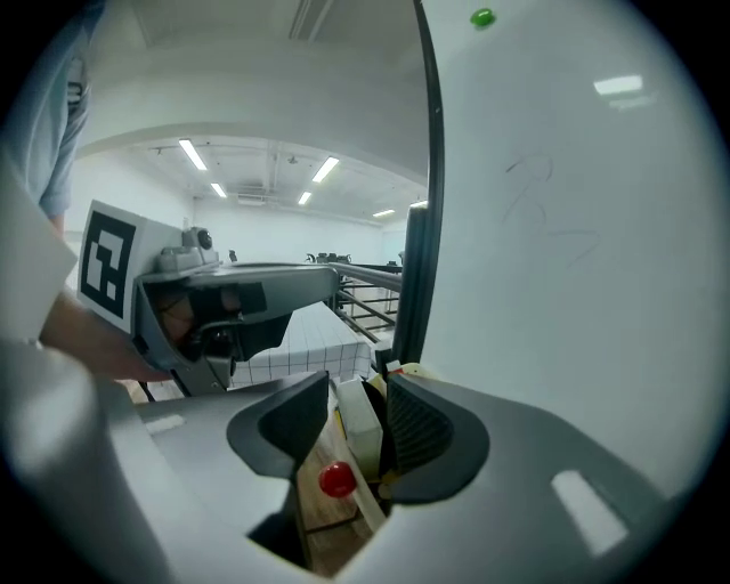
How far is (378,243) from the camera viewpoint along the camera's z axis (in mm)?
5099

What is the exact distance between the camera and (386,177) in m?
3.545

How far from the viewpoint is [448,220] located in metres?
0.143

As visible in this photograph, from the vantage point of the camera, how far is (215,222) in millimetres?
3910

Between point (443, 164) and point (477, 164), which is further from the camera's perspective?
point (443, 164)

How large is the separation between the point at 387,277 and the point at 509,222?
801 mm

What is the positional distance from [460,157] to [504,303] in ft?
0.429

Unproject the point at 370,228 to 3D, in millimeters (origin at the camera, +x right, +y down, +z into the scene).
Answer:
(135, -1849, 4998)

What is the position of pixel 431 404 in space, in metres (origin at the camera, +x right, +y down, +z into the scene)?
(0.029, 0.050, 0.065)

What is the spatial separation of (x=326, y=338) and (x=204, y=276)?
68.5 centimetres

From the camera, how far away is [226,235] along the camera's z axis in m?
4.126

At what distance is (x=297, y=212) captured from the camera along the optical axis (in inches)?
182.03

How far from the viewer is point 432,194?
152 mm

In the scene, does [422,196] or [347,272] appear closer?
[347,272]

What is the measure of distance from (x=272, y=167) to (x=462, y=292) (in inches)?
192.41

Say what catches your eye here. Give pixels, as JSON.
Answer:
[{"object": "red marker cap", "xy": [337, 480]}, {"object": "pale eraser", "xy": [354, 431]}]

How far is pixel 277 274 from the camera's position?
10.2cm

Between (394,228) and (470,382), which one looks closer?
(470,382)
